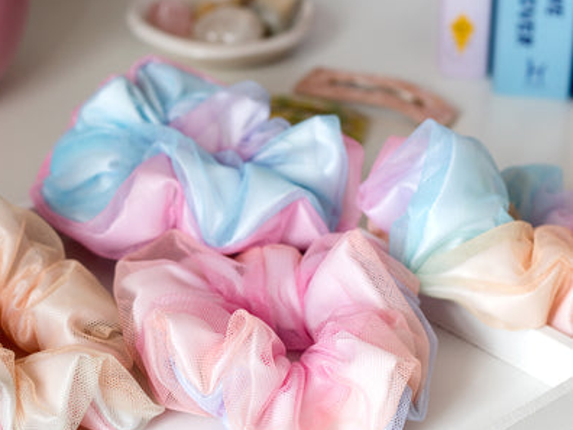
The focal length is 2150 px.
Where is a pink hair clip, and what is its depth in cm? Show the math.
Pixel: (376, 93)
Edge pixels: (301, 78), (456, 110)
Apparent size = √((456 − 301)² + (110 − 78)²) = 158 px
Actual size ≈ 7.7 cm
Distance from the camera = focal length × actual size / apparent size = 2150 × 7.7 / 158 = 104.8 cm
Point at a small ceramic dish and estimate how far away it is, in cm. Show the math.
Pixel: (211, 49)
Edge pixels: (130, 5), (301, 41)
Apparent size = √((301 − 130)² + (41 − 5)²) = 175 px
Actual size ≈ 8.8 cm
Distance from the camera = focal length × actual size / apparent size = 2150 × 8.8 / 175 = 108.1 cm
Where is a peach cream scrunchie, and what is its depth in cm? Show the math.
Pixel: (282, 343)
Edge pixels: (115, 294), (427, 387)
Apparent size = √((427 − 115)² + (387 − 294)²) = 326 px
Actual size ≈ 12.0 cm
Distance from the camera = focal length × actual size / apparent size = 2150 × 12.0 / 326 = 79.1 cm
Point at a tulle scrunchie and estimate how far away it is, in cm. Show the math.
Pixel: (196, 165)
Edge pixels: (45, 162), (358, 174)
Apparent size = √((358 − 45)² + (174 − 162)²) = 313 px
Actual size ≈ 12.8 cm
Distance from the camera = focal length × actual size / apparent size = 2150 × 12.8 / 313 = 87.9 cm
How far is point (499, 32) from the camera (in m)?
1.028
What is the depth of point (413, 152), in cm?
85.5
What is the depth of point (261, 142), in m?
0.899
